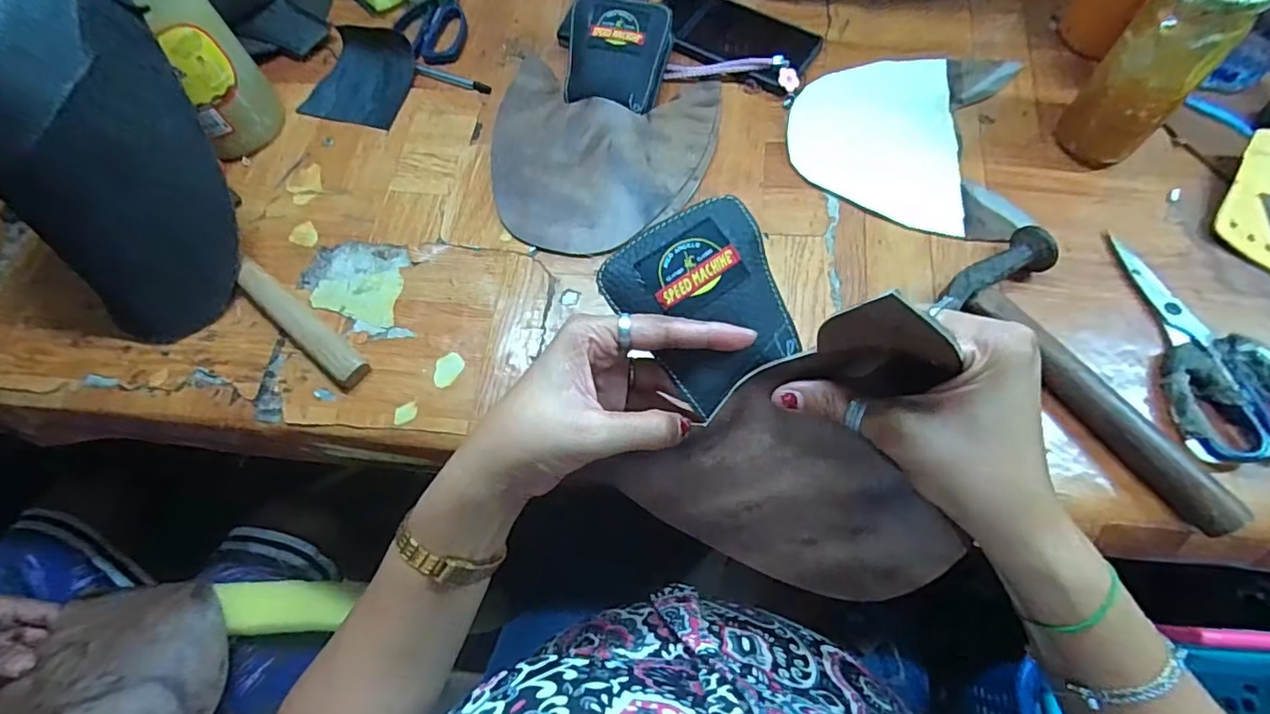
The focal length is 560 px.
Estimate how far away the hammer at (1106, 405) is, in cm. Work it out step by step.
Opposite edges: (969, 264), (1252, 517)
Physical size across the line of sight ≈ 25.7 cm
Apparent size = √((1252 − 969)² + (517 − 264)²) = 380 px
Depth = focal length × physical size ÷ apparent size = 560 × 25.7 ÷ 380 = 37.9 cm
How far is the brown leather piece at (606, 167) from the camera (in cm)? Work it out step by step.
Opposite edges: (490, 149), (715, 149)
Physical size across the line of sight ≈ 19.7 cm
Apparent size = 715 − 490 = 225 px
Depth = focal length × physical size ÷ apparent size = 560 × 19.7 ÷ 225 = 49.0 cm
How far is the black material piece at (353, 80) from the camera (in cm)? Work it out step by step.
Opposite edges: (387, 28), (342, 122)
Physical size across the line of sight ≈ 10.2 cm
Apparent size = √((387 − 342)² + (122 − 28)²) = 104 px
Depth = focal length × physical size ÷ apparent size = 560 × 10.2 ÷ 104 = 54.9 cm
